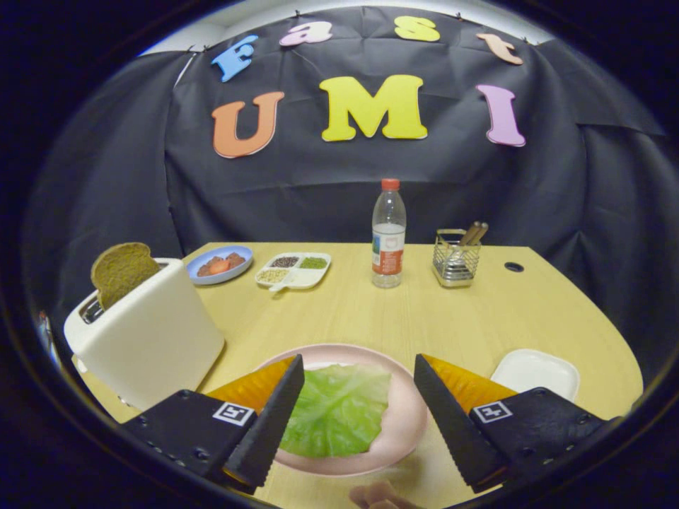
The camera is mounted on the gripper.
Say the depth of the pink plate at (x=408, y=417). Tell me briefly.
Around 17.0 cm.
Check if the spot at pixel (x=341, y=209) is closer to camera than the wooden table at (x=402, y=311).
No.
From this vantage point, how far off is the green leaf at (x=338, y=408)? Answer in a sentence.
The green leaf at (x=338, y=408) sits about 18.4 cm away.
Say which is nearer to the lens: the spot at pixel (x=540, y=294) or the small white tray at (x=535, y=372). Answer in a sentence.
The small white tray at (x=535, y=372) sits closer.
